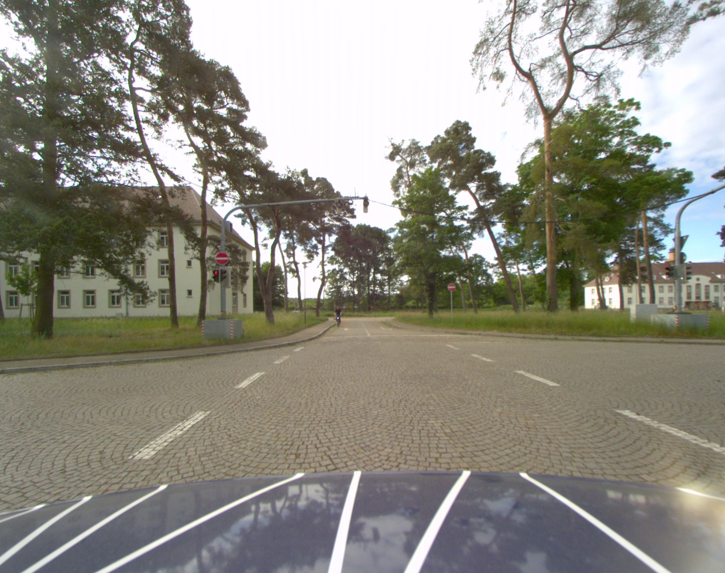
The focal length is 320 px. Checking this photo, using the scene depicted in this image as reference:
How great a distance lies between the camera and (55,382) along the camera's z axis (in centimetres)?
761

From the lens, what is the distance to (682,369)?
8.46 meters

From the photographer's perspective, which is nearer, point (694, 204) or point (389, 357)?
point (389, 357)

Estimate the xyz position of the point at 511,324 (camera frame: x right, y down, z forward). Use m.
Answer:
(9.20, 2.37, 19.91)

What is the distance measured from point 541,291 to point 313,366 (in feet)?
90.8

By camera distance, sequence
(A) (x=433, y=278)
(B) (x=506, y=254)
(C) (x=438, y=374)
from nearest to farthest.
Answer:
1. (C) (x=438, y=374)
2. (A) (x=433, y=278)
3. (B) (x=506, y=254)

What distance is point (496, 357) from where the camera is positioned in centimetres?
1080

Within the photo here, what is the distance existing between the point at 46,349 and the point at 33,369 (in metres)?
3.79

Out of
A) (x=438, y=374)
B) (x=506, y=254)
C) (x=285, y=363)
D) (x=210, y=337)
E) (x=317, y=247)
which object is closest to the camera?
(x=438, y=374)

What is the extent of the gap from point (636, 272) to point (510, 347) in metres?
59.2

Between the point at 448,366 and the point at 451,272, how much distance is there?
2013 centimetres

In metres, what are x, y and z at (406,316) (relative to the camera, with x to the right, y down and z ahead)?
(4.93, 3.49, 36.57)

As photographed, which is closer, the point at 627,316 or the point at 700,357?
the point at 700,357

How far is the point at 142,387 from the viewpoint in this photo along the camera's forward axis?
23.3 ft

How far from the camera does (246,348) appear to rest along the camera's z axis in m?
13.7

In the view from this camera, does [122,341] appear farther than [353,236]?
No

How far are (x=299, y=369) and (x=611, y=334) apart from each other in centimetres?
1636

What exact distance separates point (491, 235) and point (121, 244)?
86.8 ft

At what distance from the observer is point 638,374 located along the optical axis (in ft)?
25.9

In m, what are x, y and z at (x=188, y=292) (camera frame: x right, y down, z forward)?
(-20.59, 0.69, 38.08)

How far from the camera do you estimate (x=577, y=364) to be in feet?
31.0

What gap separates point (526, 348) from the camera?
522 inches

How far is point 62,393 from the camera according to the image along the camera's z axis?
652 cm
